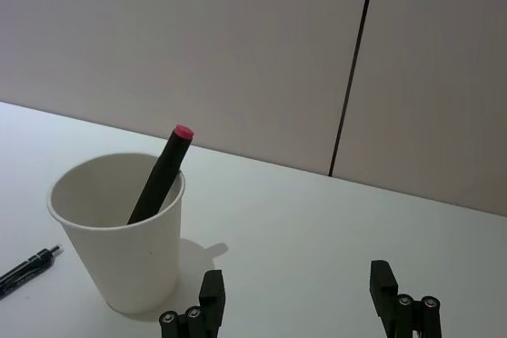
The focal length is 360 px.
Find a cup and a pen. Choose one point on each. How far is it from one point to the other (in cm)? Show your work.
Cup: at (130, 261), depth ≈ 26.5 cm
Pen: at (43, 259), depth ≈ 32.9 cm
Offset across the image ≈ 11.1 cm
Depth offset = 32.9 - 26.5 = 6.4 cm
Distance = √(offset across the image² + depth offset²) = √(11.1² + 6.4²) = 12.8 cm
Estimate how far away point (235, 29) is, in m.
0.41
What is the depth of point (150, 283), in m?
0.29
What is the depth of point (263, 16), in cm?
39.2
